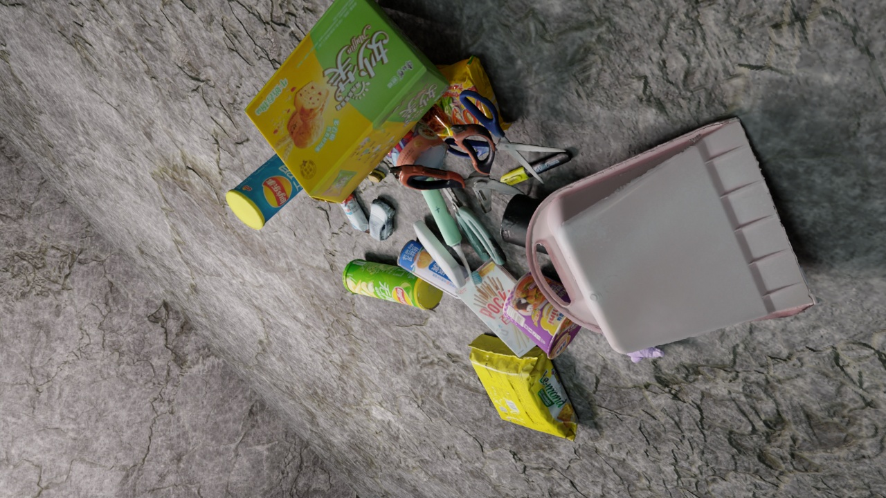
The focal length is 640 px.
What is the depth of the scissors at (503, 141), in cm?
77.7
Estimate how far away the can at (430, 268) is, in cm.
109.1
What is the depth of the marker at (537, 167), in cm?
81.7
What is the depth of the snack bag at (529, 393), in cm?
119.8
